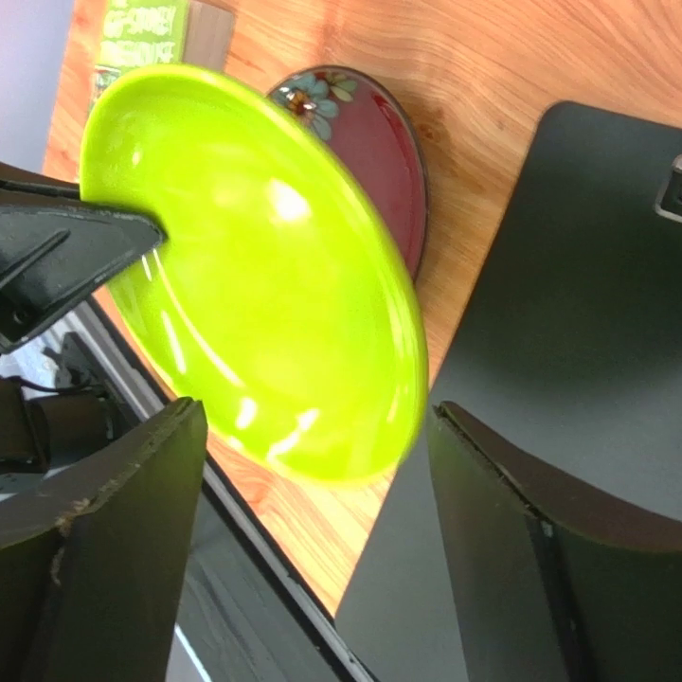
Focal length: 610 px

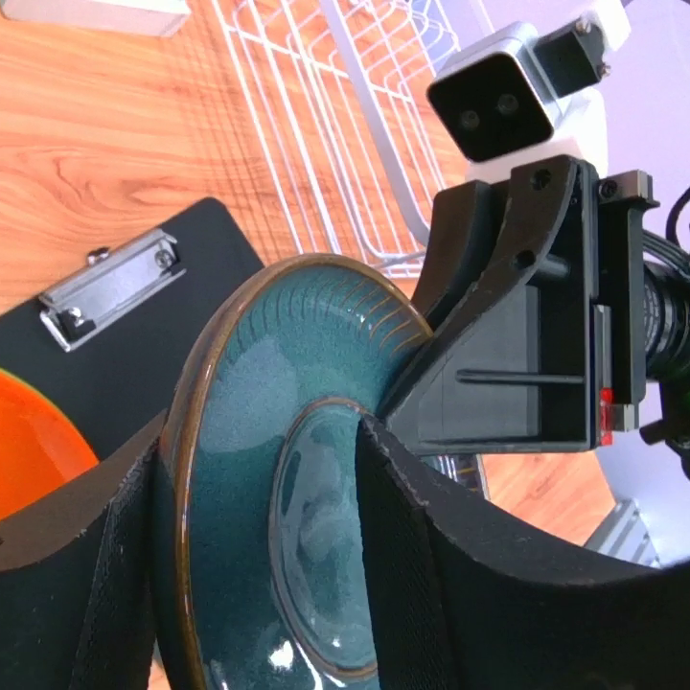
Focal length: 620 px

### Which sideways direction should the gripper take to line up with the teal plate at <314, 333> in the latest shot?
right

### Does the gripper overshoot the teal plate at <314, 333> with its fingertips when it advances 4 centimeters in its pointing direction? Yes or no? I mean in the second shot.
yes

